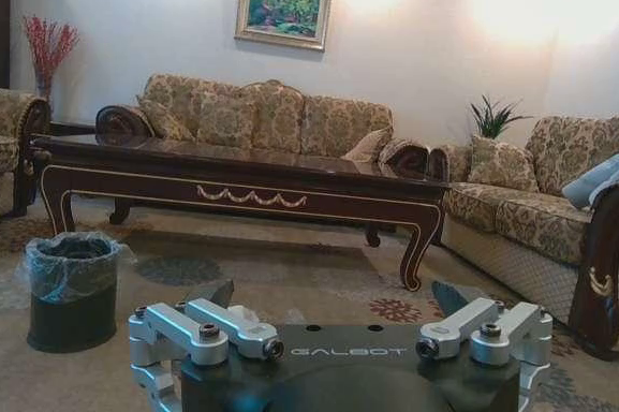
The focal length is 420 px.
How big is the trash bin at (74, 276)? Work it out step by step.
Physical size ~ 34.3 cm
Edges: (73, 233), (77, 349)
Size in the image = sqrt((77 - 73)**2 + (349 - 233)**2) = 116 px
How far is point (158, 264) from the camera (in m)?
1.856
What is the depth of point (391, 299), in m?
1.780
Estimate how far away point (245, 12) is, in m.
3.594
